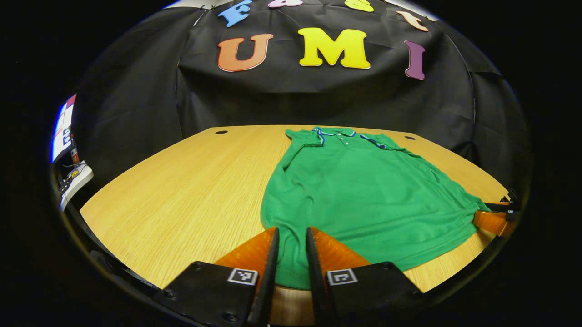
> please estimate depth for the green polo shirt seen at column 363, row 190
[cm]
20.5 centimeters
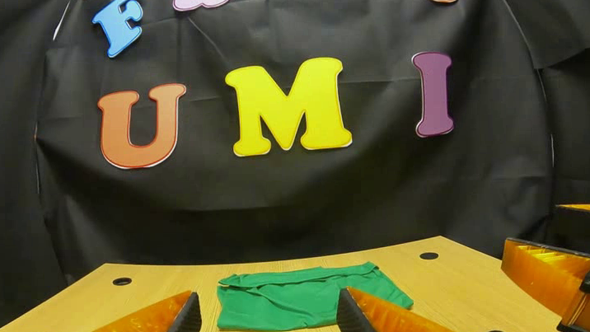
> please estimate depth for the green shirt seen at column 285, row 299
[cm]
46.5 centimeters
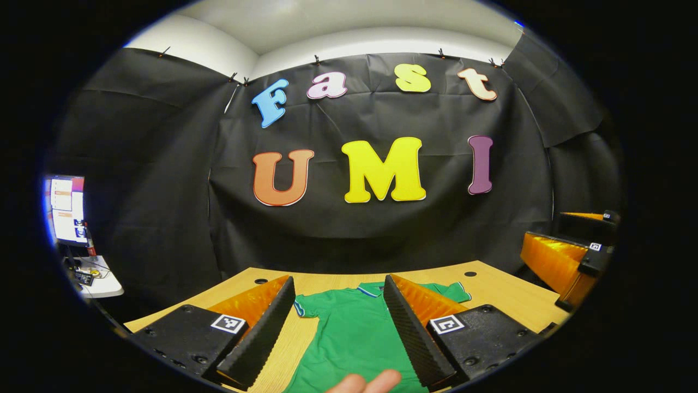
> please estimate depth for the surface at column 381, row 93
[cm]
70.0 centimeters
